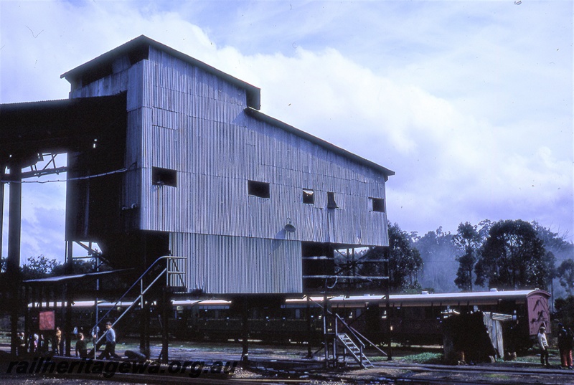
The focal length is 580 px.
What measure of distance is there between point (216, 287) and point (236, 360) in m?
4.69

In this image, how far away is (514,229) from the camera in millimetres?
72688

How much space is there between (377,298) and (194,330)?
15134 millimetres

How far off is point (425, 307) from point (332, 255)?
7.68 m

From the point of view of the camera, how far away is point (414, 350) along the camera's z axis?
34.0m

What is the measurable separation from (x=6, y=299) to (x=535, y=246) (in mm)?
62561

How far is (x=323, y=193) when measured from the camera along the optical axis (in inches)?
1182

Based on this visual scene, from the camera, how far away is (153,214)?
77.7ft

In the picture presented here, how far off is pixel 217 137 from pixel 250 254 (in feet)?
18.4

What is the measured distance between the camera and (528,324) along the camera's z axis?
32.1 meters

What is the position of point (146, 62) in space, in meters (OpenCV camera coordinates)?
(-5.91, -5.47, 24.52)

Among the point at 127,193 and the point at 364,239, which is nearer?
the point at 127,193

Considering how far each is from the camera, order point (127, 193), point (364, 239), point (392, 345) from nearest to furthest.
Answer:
point (127, 193), point (364, 239), point (392, 345)

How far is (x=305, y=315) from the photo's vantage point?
3916cm

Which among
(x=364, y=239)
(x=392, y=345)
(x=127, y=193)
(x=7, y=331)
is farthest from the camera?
(x=7, y=331)

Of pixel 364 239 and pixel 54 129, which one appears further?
pixel 364 239

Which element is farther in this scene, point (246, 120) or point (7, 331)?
point (7, 331)

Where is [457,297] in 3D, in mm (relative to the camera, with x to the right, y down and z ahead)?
(10061, 6185, 34375)

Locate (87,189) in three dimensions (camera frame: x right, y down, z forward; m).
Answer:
(-9.01, -0.13, 26.34)

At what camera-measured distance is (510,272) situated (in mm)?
75750

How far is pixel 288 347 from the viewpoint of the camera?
126 feet

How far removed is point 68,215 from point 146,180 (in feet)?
19.3

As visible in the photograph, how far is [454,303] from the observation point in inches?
1347
